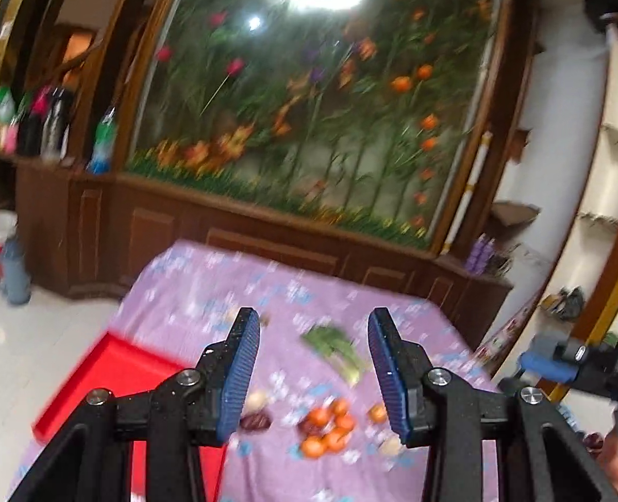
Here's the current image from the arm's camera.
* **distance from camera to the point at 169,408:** 6.4 centimetres
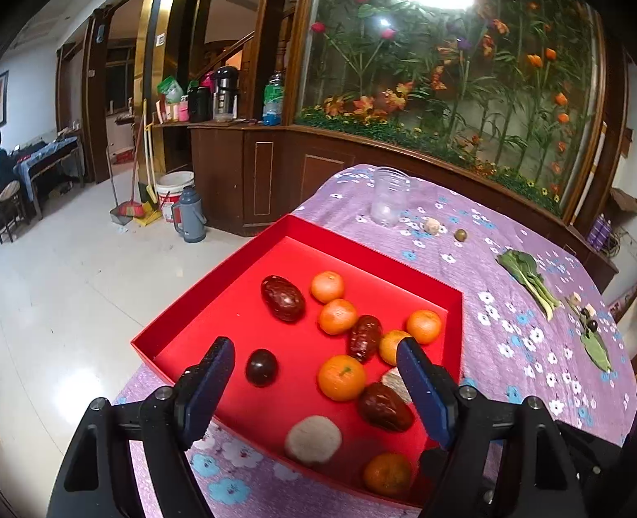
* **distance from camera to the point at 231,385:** 16.9 centimetres
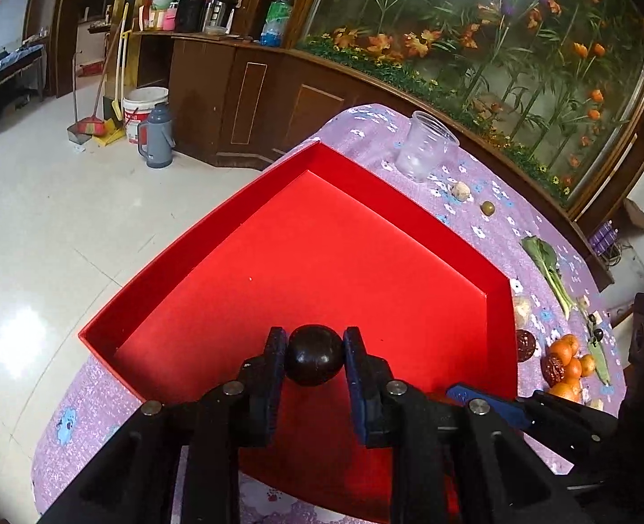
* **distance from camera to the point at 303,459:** 10.8 centimetres
